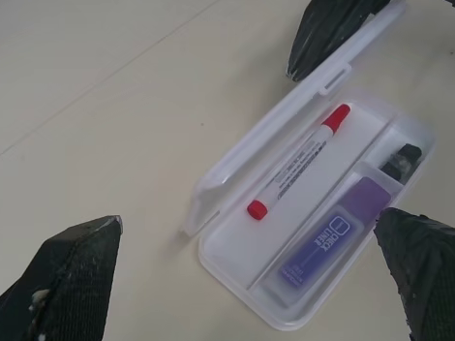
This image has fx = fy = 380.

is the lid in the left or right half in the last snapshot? right
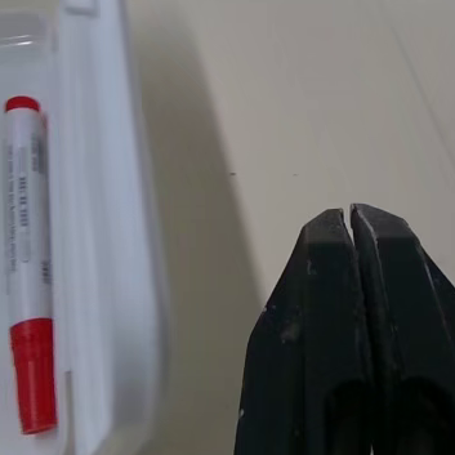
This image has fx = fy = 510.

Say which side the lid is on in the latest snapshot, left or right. left
